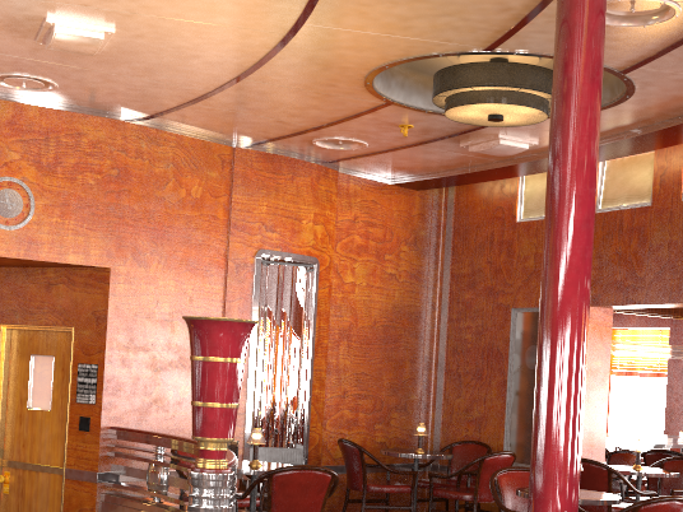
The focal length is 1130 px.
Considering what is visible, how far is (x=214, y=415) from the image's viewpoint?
556cm

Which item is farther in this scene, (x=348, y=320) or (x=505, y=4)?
(x=348, y=320)

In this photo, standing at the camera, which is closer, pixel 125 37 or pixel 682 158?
pixel 125 37

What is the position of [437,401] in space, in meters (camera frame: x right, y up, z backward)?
(0.94, -1.43, -10.98)

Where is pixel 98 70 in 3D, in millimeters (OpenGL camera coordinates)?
(-1544, 1172, -7282)

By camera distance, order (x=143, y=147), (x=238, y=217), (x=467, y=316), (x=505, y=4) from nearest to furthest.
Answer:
(x=505, y=4) < (x=143, y=147) < (x=238, y=217) < (x=467, y=316)

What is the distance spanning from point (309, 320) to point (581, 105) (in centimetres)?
537

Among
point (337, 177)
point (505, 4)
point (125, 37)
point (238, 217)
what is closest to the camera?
point (505, 4)

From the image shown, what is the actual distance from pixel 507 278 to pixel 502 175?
1.08 meters

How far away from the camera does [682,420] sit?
10.2 m

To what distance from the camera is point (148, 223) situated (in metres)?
8.66

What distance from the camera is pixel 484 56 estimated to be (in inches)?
280

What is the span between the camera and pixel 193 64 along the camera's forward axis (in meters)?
6.99

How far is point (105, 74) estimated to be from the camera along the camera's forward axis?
7.37 m

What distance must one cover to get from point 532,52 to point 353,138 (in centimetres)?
277

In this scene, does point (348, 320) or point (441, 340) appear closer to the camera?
point (348, 320)

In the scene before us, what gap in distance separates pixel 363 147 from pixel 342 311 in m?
1.68

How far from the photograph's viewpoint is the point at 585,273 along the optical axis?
465 centimetres

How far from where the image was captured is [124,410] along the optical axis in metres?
8.44

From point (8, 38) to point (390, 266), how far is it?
485cm

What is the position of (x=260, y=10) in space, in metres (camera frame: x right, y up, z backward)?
(-0.41, 1.24, -5.88)

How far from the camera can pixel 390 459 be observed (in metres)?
10.6

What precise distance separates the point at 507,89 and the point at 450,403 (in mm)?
4694
